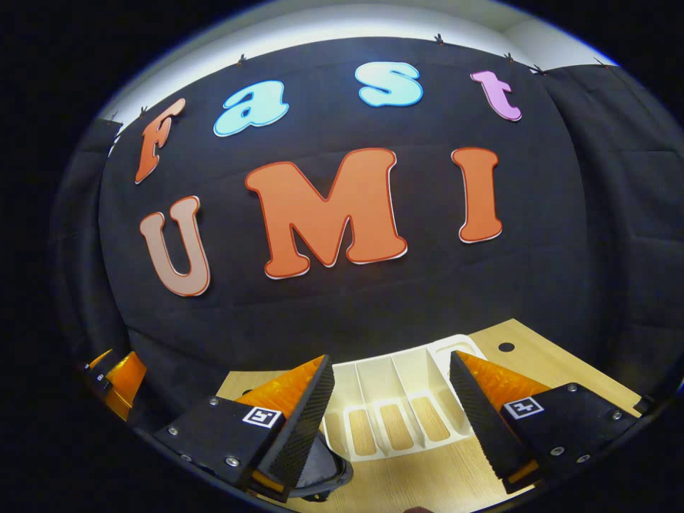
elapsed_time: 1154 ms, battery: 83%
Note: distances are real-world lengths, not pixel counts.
**Question:** What's the as-the-crow-flies distance from the point at column 335, row 323 to the point at column 278, row 104?
**Answer:** About 26 in.

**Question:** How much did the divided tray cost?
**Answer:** The photo can't show what the tray cost.

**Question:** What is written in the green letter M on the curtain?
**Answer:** The M is orange, not green, and no writing is visible in it.

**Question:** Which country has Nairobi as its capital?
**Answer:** Nairobi is the capital of Kenya.

**Question:** Tell me the distance from the viewpoint to the spot at column 397, row 399.
**Answer:** About 18 in.

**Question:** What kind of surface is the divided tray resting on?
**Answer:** It is resting on a light wooden surface.

**Question:** If you stretched a string from the spot at column 397, row 399 straight to the point at column 385, row 178, how long would it be?
**Answer:** About 24 in.

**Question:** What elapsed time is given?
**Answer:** 1154 ms

